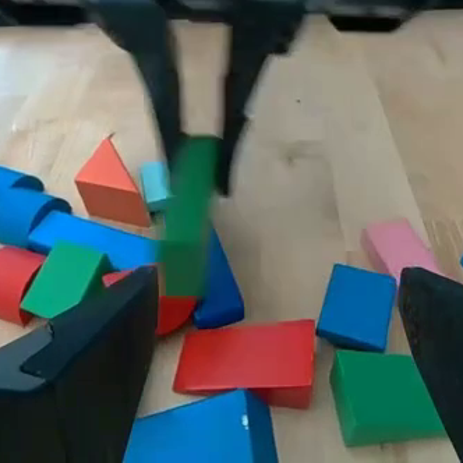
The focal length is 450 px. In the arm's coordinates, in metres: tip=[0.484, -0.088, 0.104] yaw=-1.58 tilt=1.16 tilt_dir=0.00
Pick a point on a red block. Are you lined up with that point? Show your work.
Red block: pixel (255, 357)
Where the gripper would land if it went straight down: (270, 439)
Offset right in the image ≈ -0.004 m
Offset up in the image ≈ 0.031 m
Image right, in the arm's axes = (cos(yaw), sin(yaw)) = (cos(-1.58), sin(-1.58)) = (-0.009, -1.000)
Image up, in the arm's axes = (-sin(yaw), cos(yaw)) = (1.000, -0.009)
Move = offset right · image right + offset up · image up = -0.004 · (-0.009, -1.000) + 0.031 · (1.000, -0.009) = (0.031, 0.004) m
Target = tip + move = (0.484, -0.088) + (0.031, 0.004) = (0.515, -0.084) m
Distance to move = √(0.031² + 0.004²) = 0.031 m
Lined up (within 0.02 m)? 0.031 ≥ 0.02, so no
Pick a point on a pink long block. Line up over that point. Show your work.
Pink long block: pixel (395, 248)
Where the gripper would land if it went straight down: (270, 439)
Offset right in the image ≈ 0.068 m
Offset up in the image ≈ 0.089 m
Image right, in the arm's axes = (cos(yaw), sin(yaw)) = (cos(-1.58), sin(-1.58)) = (-0.009, -1.000)
Image up, in the arm's axes = (-sin(yaw), cos(yaw)) = (1.000, -0.009)
Move = offset right · image right + offset up · image up = 0.068 · (-0.009, -1.000) + 0.089 · (1.000, -0.009) = (0.088, -0.069) m
Target = tip + move = (0.484, -0.088) + (0.088, -0.069) = (0.572, -0.157) m
Distance to move = √(0.088² + (-0.069)²) = 0.112 m
Lined up before the move (within 0.02 m)? 0.112 ≥ 0.02, so no
